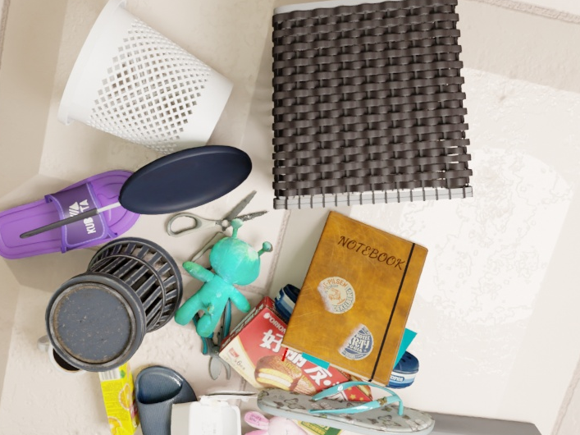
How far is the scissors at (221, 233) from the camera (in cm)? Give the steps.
Edges: (191, 260), (267, 210)
Real size across the line of sight ≈ 14.5 cm
Size in the image = √((267 − 191)² + (260 − 210)²) = 91 px
Focal length ≈ 750 px
Depth = focal length × real size ÷ size in the image = 750 × 14.5 ÷ 91 = 119.5 cm
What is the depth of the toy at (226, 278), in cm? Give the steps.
Edges: (176, 322), (268, 242)
Real size across the line of sight ≈ 19.0 cm
Size in the image = √((268 − 176)² + (322 − 242)²) = 122 px
Depth = focal length × real size ÷ size in the image = 750 × 19.0 ÷ 122 = 116.8 cm
